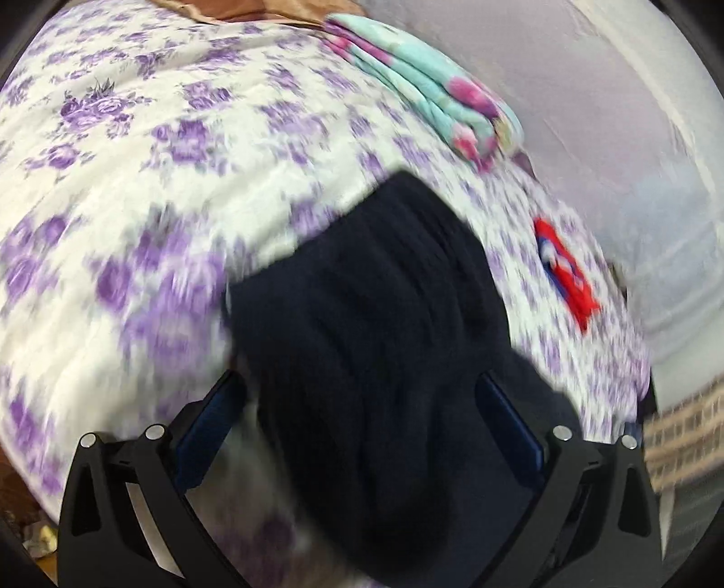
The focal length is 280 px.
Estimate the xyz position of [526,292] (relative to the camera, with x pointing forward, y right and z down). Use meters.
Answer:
(0.324, 0.224, -0.006)

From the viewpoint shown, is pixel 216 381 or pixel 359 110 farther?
pixel 359 110

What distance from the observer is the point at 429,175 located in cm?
27.2

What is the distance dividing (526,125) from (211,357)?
892 millimetres

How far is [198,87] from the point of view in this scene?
0.459ft

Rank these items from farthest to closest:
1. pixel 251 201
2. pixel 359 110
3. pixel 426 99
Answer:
pixel 426 99 > pixel 359 110 > pixel 251 201

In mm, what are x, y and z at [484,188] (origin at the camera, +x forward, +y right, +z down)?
(360, 185, -159)

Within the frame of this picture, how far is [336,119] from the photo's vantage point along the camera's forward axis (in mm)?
217

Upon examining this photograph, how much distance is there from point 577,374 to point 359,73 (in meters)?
0.590

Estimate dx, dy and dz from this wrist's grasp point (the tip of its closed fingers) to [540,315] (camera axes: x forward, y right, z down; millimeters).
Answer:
(198, 254, -9)

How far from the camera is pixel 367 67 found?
0.365 meters

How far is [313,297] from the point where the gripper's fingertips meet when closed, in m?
0.046

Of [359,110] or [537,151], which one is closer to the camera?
[359,110]

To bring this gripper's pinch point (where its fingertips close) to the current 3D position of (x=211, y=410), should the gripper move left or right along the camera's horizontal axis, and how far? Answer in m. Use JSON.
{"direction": "left", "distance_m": 0.047}

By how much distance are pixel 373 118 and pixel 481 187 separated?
185 millimetres

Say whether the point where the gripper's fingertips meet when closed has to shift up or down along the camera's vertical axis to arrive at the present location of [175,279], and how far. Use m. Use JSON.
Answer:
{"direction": "up", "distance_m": 0.042}

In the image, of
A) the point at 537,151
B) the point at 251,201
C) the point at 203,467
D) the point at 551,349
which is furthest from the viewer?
the point at 537,151

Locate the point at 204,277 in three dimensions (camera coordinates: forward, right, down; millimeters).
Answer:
(98, -61, -8)

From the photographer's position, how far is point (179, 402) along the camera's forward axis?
76 millimetres

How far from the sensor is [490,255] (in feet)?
0.961

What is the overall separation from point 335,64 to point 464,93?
20.9 cm

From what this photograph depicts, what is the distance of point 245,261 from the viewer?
0.368 ft

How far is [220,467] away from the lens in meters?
0.074

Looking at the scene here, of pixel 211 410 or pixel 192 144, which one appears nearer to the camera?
pixel 211 410

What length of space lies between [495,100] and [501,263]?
1.468 feet

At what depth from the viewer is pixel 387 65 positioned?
14.22 inches

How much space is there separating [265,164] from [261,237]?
0.175 feet
